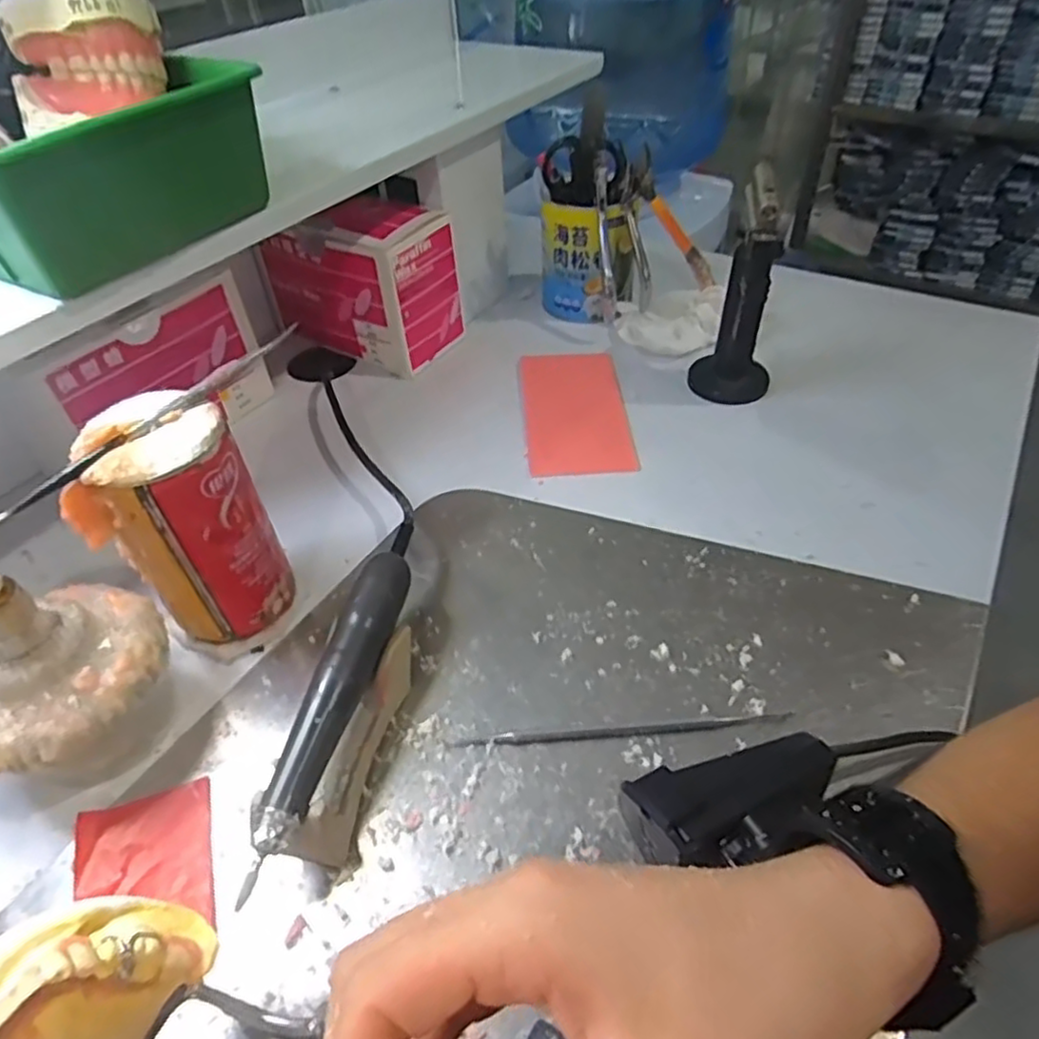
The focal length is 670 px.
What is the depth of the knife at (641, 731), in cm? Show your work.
Edges: (447, 744), (786, 720)
Physical size parallel to the image plane ≈ 16.4 cm
Size in pixels = √((786 − 447)² + (744 − 720)²) = 340 px
Distance = focal length × physical size / size in pixels = 670 × 16.4 / 340 = 32.3 cm
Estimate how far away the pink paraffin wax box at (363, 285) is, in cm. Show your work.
Edges: (268, 280), (459, 281)
Physical size parallel to the image plane ≈ 16.0 cm
Size in pixels = √((459 − 268)² + (281 − 280)²) = 191 px
Distance = focal length × physical size / size in pixels = 670 × 16.0 / 191 = 56.1 cm
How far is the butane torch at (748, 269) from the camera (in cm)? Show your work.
Edges: (773, 169), (701, 398)
Physical size parallel to the image plane ≈ 16.6 cm
Size in pixels = √((773 − 701)² + (398 − 169)²) = 240 px
Distance = focal length × physical size / size in pixels = 670 × 16.6 / 240 = 46.3 cm
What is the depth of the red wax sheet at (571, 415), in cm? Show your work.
Edges: (578, 354), (578, 475)
Physical size parallel to the image plane ≈ 9.1 cm
Size in pixels = 475 − 354 = 121 px
Distance = focal length × physical size / size in pixels = 670 × 9.1 / 121 = 50.4 cm
